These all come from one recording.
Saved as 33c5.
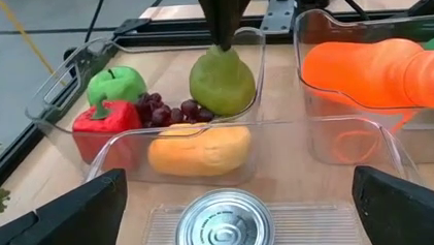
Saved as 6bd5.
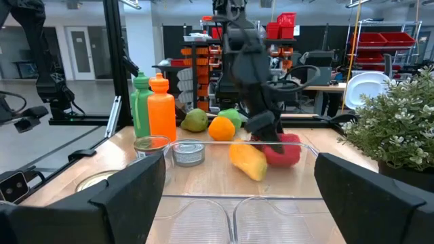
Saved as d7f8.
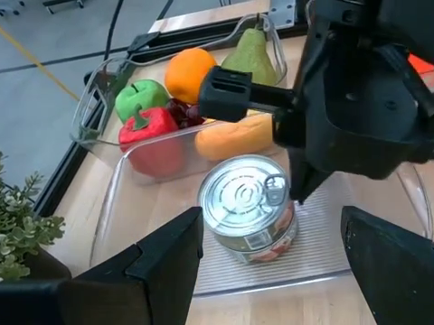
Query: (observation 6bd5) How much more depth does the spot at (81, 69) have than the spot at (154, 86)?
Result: About 4.56m.
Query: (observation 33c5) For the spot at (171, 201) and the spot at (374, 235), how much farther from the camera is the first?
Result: 0.27m, approximately.
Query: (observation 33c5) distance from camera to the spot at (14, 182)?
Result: Looks like 0.43m.
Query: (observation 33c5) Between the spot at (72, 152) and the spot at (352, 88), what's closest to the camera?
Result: The spot at (352, 88).
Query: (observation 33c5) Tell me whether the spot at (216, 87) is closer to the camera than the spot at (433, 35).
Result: Yes
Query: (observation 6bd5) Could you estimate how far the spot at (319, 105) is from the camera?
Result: 2.46m.
